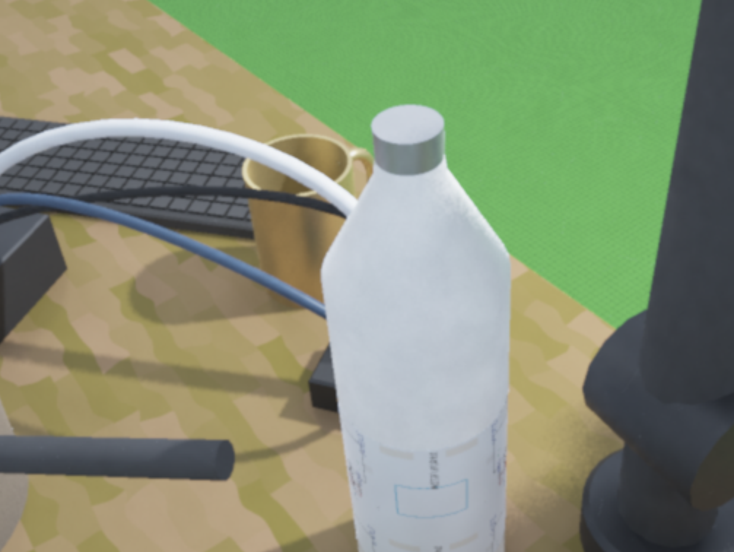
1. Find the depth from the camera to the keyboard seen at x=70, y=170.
92.3 centimeters
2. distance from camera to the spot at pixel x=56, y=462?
54.4 centimeters
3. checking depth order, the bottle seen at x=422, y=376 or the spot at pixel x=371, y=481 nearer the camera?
the bottle seen at x=422, y=376
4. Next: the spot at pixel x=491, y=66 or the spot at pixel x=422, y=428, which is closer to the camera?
the spot at pixel x=422, y=428
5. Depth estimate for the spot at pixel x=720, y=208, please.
40.1 centimeters
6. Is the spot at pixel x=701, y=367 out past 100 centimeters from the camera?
nope
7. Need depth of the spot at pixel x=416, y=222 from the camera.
40.2 centimeters
